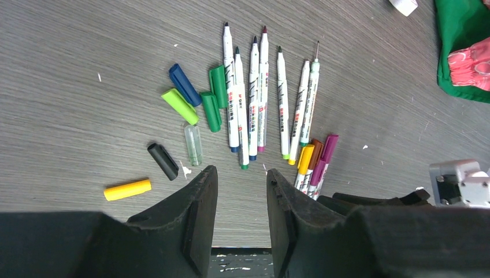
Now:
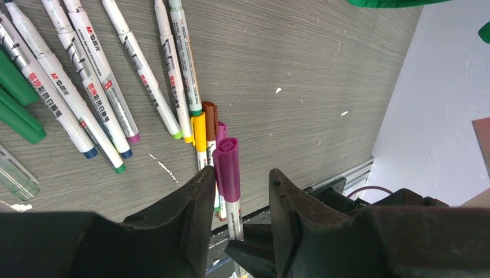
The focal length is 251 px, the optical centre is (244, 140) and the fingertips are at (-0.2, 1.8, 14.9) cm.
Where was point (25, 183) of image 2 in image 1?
[198, 155]
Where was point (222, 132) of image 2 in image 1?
[320, 165]
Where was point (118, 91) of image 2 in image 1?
[265, 114]
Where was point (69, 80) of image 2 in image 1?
[245, 100]
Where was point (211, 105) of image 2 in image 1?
[318, 142]
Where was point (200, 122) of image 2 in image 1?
[309, 152]
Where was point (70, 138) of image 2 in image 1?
[229, 135]
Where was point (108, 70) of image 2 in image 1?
[266, 100]
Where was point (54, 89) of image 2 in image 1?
[236, 103]
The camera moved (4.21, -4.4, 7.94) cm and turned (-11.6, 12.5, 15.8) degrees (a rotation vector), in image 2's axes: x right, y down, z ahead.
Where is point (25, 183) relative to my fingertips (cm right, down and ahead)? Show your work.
Match in image 1: (198, 155)
Lens distortion: small
Without the rotation = (198, 155) rotated by (11.6, -12.5, -15.8) degrees = (138, 124)
Parallax in x = 138 - 25 = 113 px
Pixels from centre = 138 - 244 = -106 px
Depth = (focal length * move right - pixels from centre * move ahead) / parallax = (251 * 4.21 - (-106) * 7.94) / 113 = (1056.71 - (-841.64)) / 113 = 1898.35 / 113 = 16.8 cm
Right of the camera ≈ -15.0 cm
Down from the camera ≈ 2.9 cm
Offset = (right, down, depth) - fingertips = (-15.0, 2.9, 16.8) - (-0.2, 1.8, 14.9) = (-14.8, 1.1, 1.9) cm
Would closing now pinch that exact spot? no
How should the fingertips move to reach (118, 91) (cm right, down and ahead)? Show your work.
Match in image 1: (265, 114)
Lens distortion: small
Without the rotation = (265, 114) rotated by (11.6, -12.5, -15.8) degrees = (195, 63)
Parallax in x = 195 - 118 = 77 px
Pixels from centre = 195 - 244 = -49 px
Depth = (focal length * move right - pixels from centre * move ahead) / parallax = (251 * 4.21 - (-49) * 7.94) / 77 = (1056.71 - (-389.06)) / 77 = 1445.77 / 77 = 18.8 cm
Right of the camera ≈ -9.6 cm
Down from the camera ≈ -3.7 cm
Offset = (right, down, depth) - fingertips = (-9.6, -3.7, 18.8) - (-0.2, 1.8, 14.9) = (-9.4, -5.5, 3.9) cm
Would closing now pinch that exact spot? no
